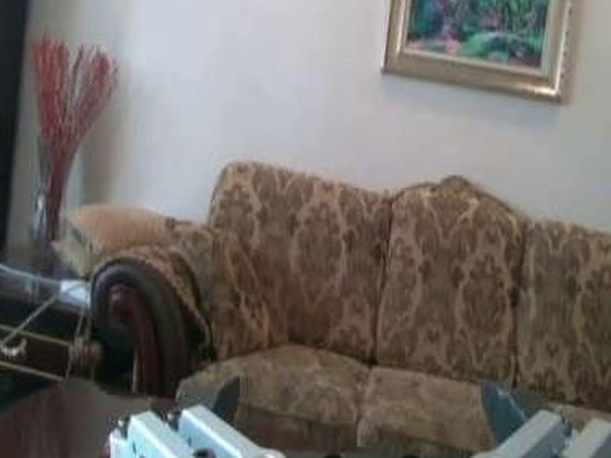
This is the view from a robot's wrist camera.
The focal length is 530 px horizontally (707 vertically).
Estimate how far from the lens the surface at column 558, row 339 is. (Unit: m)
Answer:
1.852 metres
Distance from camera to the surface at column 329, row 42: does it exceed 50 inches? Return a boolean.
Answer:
true
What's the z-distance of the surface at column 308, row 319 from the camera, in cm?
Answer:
200.9 centimetres
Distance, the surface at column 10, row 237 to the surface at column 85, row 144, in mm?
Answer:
533 millimetres
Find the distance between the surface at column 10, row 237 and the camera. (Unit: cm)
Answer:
267.8 centimetres
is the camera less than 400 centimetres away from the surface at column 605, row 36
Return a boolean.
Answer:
true
